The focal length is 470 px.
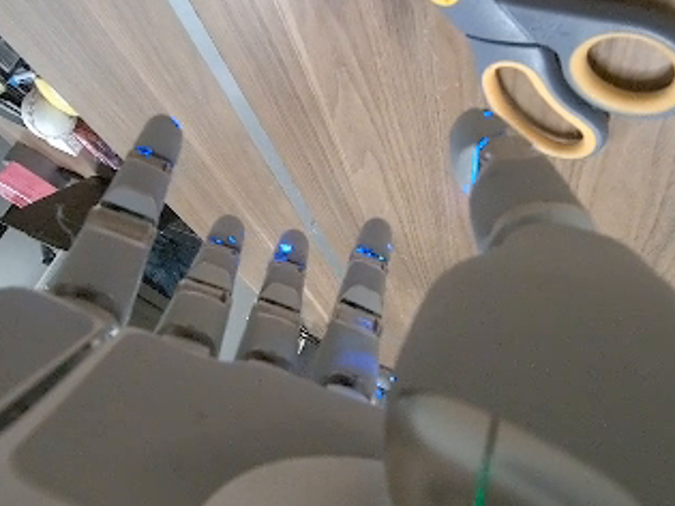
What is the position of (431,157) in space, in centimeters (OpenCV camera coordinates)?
(6.6, -6.1, 32.4)

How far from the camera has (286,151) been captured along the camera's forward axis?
0.412m

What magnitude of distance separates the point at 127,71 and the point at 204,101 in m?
0.074

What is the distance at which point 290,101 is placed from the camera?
343 mm

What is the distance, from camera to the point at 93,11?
0.352m

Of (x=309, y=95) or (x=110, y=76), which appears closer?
(x=309, y=95)

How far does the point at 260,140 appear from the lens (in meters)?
0.418

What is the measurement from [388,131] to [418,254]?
193 millimetres

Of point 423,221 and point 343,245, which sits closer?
point 423,221

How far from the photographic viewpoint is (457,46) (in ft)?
0.756

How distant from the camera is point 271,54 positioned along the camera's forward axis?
30.3 cm

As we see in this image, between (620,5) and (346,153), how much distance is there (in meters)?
0.219

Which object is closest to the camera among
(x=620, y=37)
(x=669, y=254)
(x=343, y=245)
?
(x=620, y=37)

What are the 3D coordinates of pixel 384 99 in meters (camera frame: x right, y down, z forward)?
(0.030, -0.088, 0.293)

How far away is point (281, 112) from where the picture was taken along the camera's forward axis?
361mm

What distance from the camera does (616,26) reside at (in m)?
0.177

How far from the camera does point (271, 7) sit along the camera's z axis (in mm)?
266

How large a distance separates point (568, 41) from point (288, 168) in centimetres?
28.8

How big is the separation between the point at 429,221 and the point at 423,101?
0.150 meters

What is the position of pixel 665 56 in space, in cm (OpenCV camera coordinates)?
(13.3, -7.3, 18.6)

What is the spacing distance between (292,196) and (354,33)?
25.4 cm

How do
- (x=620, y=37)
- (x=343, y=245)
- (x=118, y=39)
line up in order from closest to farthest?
1. (x=620, y=37)
2. (x=118, y=39)
3. (x=343, y=245)
